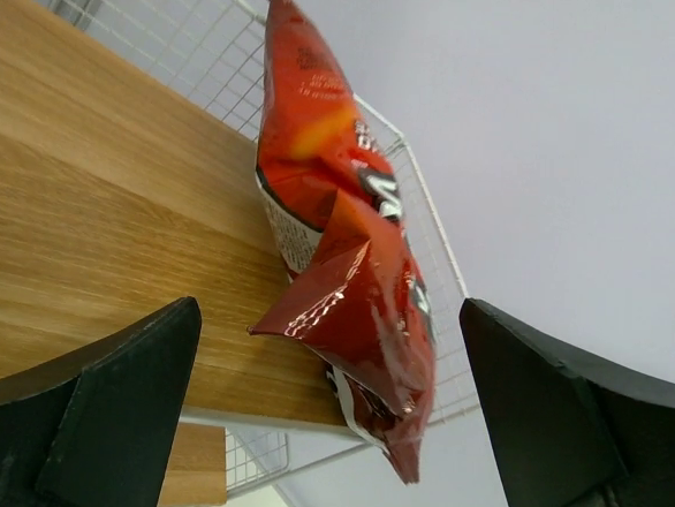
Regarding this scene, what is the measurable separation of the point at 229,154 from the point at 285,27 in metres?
0.094

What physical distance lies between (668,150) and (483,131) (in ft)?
0.493

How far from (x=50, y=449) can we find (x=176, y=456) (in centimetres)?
28.7

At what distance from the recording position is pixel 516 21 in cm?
37.6

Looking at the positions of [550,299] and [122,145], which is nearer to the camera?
[122,145]

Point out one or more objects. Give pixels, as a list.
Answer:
- white wire shelf [237, 74]

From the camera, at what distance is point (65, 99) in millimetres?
203

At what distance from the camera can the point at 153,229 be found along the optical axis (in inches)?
8.05

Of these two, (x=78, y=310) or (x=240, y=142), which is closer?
(x=78, y=310)

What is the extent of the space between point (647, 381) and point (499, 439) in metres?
0.048

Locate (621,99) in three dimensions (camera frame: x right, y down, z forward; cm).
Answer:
(23.6, -12.8, 36.8)

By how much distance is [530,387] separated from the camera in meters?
0.102

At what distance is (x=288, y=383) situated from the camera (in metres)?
0.221

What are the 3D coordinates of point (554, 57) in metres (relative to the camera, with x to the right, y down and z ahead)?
(0.183, -0.166, 0.375)

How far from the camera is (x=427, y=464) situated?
559 millimetres

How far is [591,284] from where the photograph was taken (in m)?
0.419

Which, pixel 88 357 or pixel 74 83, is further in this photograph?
pixel 74 83

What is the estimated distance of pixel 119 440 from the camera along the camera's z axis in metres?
0.096
